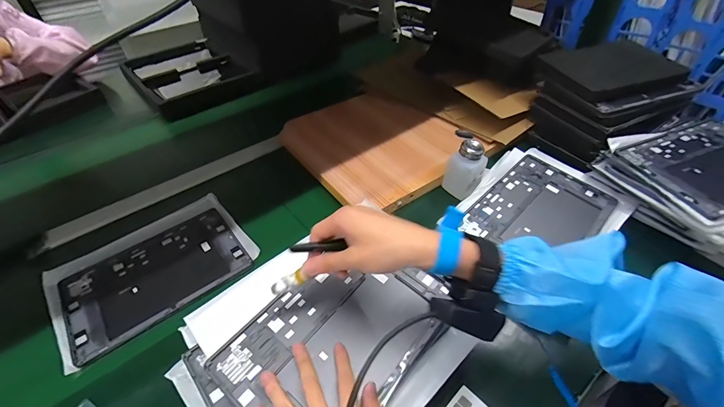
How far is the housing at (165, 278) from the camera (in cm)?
54.6
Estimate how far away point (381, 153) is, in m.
0.74
